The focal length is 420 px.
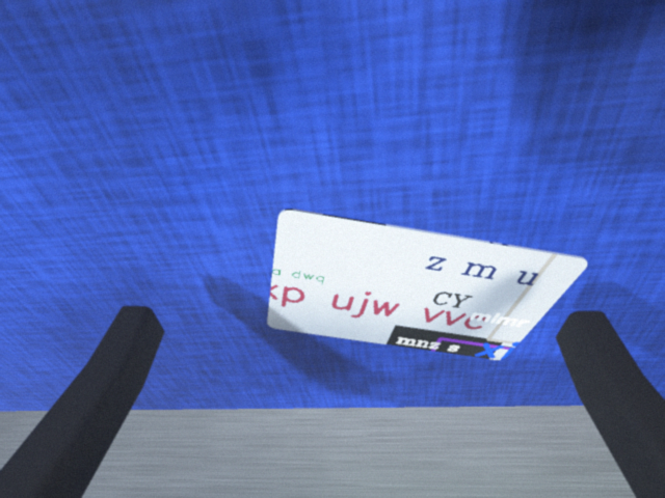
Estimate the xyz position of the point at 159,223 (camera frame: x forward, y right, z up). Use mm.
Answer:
(115, -47, 7)

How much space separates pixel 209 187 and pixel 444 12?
0.065 meters

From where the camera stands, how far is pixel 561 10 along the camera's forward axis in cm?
7.4

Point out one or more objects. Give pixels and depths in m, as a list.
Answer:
- card (410, 285): 0.126 m

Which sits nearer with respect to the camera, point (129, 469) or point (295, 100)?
point (295, 100)

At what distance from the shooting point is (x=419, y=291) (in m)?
0.128

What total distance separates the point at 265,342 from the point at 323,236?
60mm

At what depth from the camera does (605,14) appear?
74 millimetres

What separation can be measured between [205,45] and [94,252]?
0.247ft

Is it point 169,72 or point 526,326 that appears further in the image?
point 526,326

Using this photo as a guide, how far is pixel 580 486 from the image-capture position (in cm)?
33.2

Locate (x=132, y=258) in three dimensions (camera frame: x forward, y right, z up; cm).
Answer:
(12.6, -6.0, -0.3)

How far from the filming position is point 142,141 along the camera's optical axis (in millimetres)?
97

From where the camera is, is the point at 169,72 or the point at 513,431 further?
the point at 513,431

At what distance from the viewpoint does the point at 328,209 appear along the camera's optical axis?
0.108 metres

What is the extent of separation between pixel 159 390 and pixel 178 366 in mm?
26

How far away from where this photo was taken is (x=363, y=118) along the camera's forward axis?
0.296ft

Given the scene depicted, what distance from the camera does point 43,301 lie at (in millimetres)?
143
